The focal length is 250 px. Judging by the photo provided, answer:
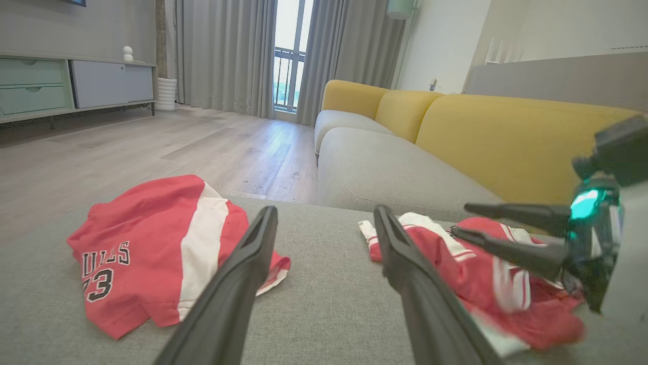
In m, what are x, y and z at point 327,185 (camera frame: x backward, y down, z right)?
(-0.820, -0.026, 0.011)

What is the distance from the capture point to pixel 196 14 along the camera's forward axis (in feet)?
10.029

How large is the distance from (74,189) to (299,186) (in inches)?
40.87

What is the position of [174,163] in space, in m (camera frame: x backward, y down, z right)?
(-1.463, -0.180, -0.893)

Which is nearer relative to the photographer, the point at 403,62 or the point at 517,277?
the point at 517,277

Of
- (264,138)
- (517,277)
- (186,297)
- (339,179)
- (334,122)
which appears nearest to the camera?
(186,297)

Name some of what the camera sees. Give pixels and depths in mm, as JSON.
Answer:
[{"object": "yellow sofa backrest", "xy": [505, 147], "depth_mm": 871}]

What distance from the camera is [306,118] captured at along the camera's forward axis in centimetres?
360.5

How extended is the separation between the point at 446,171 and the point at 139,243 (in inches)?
38.43

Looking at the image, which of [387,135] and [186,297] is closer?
[186,297]

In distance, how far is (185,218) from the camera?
0.913 ft

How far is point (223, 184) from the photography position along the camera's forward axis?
1.320 meters

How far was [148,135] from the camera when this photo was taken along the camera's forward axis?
1.887 meters

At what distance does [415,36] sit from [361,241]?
3199 mm

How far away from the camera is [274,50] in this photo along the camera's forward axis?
128.78 inches

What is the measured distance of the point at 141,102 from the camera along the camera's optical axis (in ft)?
7.425

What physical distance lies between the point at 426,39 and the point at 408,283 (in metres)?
3.051

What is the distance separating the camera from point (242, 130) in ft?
8.483
